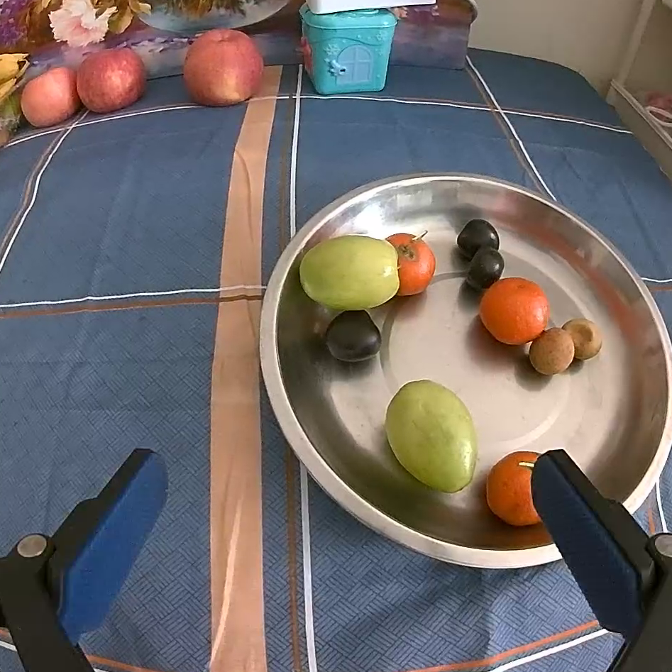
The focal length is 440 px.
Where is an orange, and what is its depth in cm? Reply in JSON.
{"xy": [516, 306], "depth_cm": 21.6}
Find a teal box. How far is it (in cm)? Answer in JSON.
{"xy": [346, 47], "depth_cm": 32.9}
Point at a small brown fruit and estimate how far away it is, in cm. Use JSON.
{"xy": [551, 355], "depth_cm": 21.5}
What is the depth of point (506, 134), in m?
0.35
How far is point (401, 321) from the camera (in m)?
0.24
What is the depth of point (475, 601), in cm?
16.2
